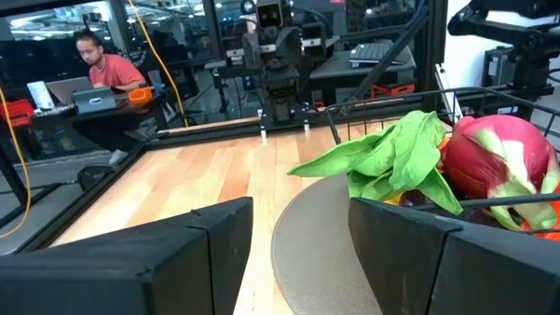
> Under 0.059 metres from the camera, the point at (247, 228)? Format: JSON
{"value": false}
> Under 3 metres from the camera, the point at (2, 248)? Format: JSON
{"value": true}
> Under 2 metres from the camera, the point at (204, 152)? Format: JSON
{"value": true}
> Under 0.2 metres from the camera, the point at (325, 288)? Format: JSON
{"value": false}
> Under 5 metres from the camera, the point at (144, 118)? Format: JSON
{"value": true}
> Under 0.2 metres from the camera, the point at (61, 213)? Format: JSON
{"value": false}
